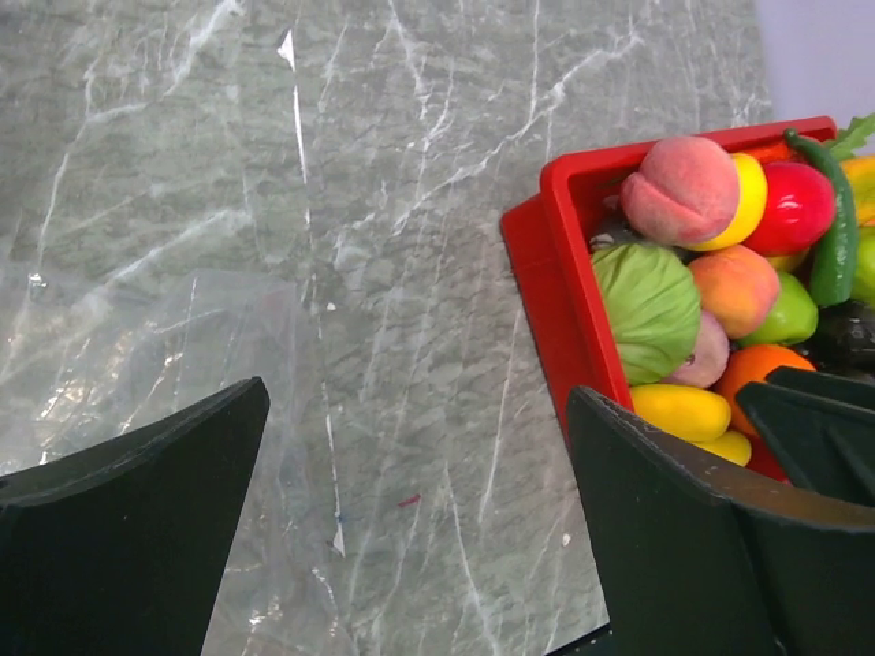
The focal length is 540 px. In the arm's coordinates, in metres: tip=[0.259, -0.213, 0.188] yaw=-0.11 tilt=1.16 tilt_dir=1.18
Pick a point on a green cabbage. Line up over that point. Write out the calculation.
Green cabbage: pixel (648, 287)
Going straight down, the gripper lands at: (253, 412)
Error right in the picture ≈ 0.210 m
Error up in the picture ≈ 0.082 m
Picture right, in the arm's axes = (cos(yaw), sin(yaw)) = (cos(-0.11), sin(-0.11)) = (0.994, -0.110)
Picture up, in the arm's axes = (-sin(yaw), cos(yaw)) = (0.110, 0.994)
Move = error right × picture right + error up × picture up = 0.210 × (0.994, -0.110) + 0.082 × (0.110, 0.994) = (0.218, 0.058) m
Target = tip + move = (0.259, -0.213) + (0.218, 0.058) = (0.477, -0.155) m
Length of the move = √(0.218² + 0.058²) = 0.226 m
Already lined up (within 0.02 m)? 0.226 ≥ 0.02, so no
